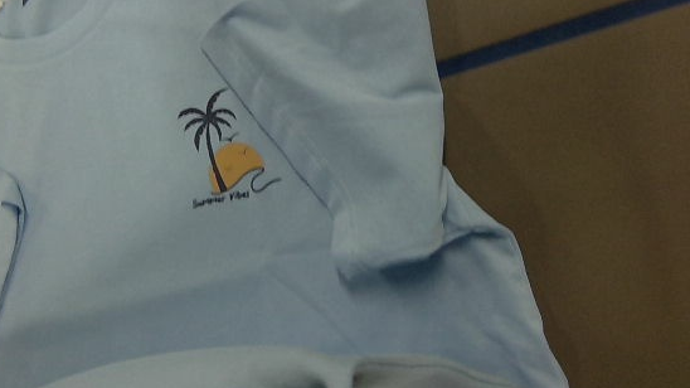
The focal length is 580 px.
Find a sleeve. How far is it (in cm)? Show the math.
Location: (325, 53)
Edge pixels: (225, 79), (431, 48)
Span in pixels = √((431 − 225)² + (79 − 48)²) = 208 px
Physical span ≈ 12.5 cm
Depth = focal length × physical span / span in pixels = 580 × 12.5 / 208 = 34.9 cm
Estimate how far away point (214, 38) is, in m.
0.366
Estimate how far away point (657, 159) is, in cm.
28.6
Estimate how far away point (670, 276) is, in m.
0.281
